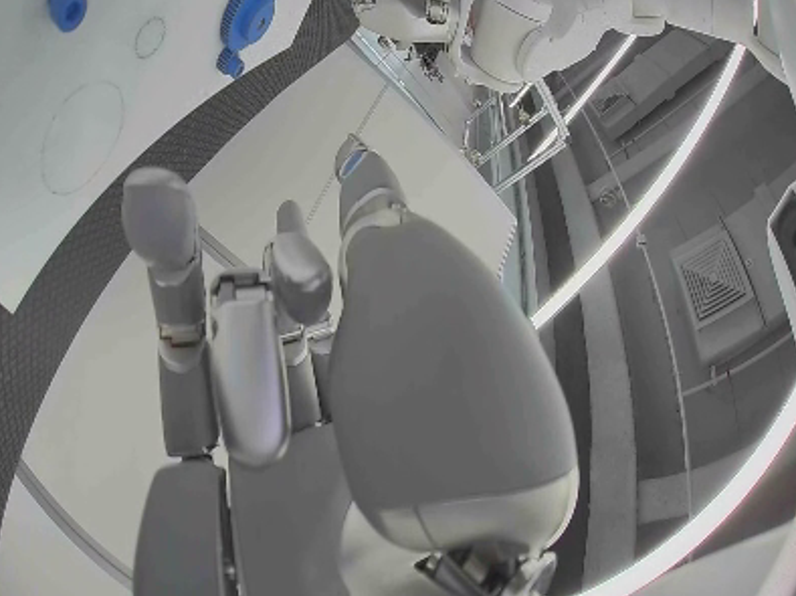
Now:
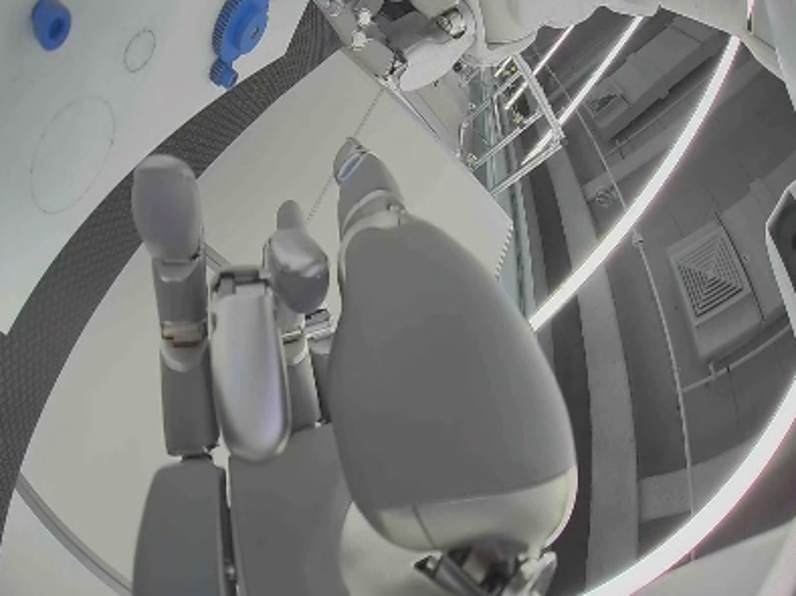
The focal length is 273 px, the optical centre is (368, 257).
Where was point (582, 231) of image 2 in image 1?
[586, 230]
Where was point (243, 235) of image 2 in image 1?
[247, 228]
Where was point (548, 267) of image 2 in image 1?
[551, 266]
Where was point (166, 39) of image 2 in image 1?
[176, 27]
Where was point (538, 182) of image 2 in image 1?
[542, 180]
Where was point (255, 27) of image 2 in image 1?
[262, 18]
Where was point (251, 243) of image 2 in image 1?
[255, 237]
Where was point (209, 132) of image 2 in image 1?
[215, 121]
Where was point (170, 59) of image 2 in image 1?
[179, 47]
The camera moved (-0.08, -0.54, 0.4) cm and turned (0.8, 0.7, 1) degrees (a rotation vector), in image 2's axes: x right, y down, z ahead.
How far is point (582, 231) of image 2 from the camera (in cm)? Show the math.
In image 1: (586, 230)
Lens distortion: too large to triangulate
Depth ≈ 219.8 cm
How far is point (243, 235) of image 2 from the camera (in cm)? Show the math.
In image 1: (247, 228)
Lens distortion: too large to triangulate
Depth ≈ 102.3 cm
